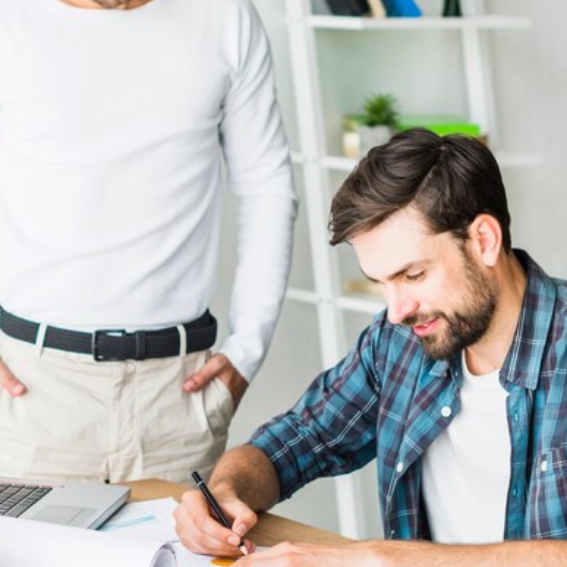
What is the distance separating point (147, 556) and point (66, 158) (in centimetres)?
102

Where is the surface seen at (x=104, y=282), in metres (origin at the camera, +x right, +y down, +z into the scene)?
(-0.31, 0.00, 2.56)

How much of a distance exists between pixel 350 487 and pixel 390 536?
144 centimetres

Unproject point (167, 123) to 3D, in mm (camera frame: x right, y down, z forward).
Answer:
(-201, -277, 2560)

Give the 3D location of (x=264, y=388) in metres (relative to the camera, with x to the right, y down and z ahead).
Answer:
(-0.05, 0.27, 3.79)

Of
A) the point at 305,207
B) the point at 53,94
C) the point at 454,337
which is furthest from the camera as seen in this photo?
the point at 305,207

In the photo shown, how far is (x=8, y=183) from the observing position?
8.50 ft

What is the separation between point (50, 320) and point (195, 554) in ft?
2.50

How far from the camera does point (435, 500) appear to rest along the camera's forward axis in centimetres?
220

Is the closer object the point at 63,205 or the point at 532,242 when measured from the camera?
the point at 63,205

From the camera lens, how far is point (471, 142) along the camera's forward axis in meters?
2.11

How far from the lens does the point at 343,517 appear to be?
3.67 m

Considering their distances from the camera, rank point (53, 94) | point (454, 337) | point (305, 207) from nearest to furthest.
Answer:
point (454, 337) → point (53, 94) → point (305, 207)

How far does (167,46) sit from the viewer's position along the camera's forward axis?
2.59 meters

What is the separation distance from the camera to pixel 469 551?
5.89 ft

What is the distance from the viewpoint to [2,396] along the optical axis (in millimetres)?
2597

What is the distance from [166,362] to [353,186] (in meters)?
0.67

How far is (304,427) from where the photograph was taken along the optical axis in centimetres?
232

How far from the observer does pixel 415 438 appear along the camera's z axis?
2.17m

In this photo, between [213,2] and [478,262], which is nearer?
[478,262]

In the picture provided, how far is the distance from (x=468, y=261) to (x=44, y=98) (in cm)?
86

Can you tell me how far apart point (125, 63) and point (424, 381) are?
0.80 meters

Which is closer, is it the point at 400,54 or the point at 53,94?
the point at 53,94
